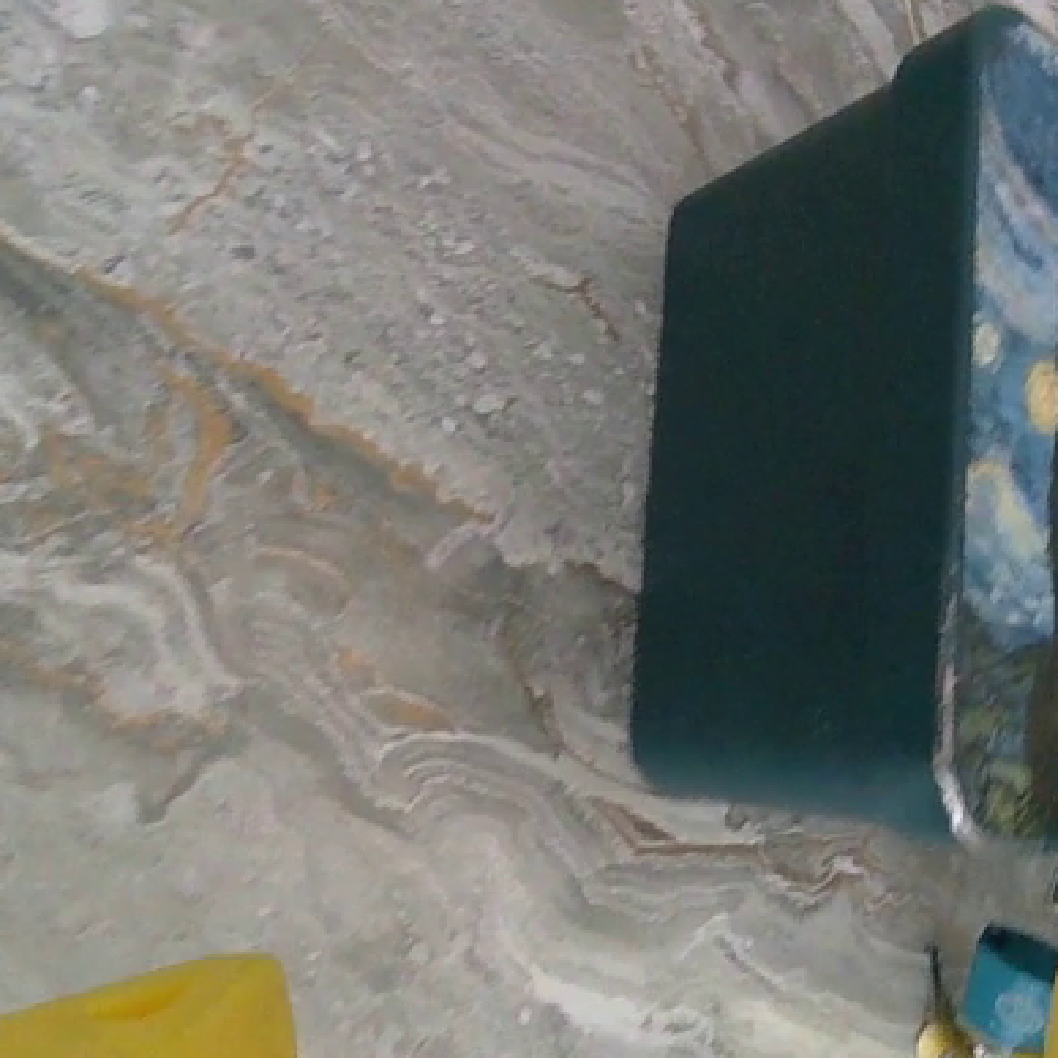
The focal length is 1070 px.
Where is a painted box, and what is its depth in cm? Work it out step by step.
Pixel: (1018, 557)
Edge pixels: (1013, 837), (1048, 39)
Span in pixels = sqrt((1048 - 1013)^2 + (837 - 39)^2) = 799 px
Actual span: about 11.9 cm
Depth = focal length * actual span / span in pixels = 1070 * 11.9 / 799 = 15.9 cm
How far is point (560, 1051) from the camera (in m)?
0.189
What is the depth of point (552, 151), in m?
0.198
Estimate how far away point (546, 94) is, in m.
0.198
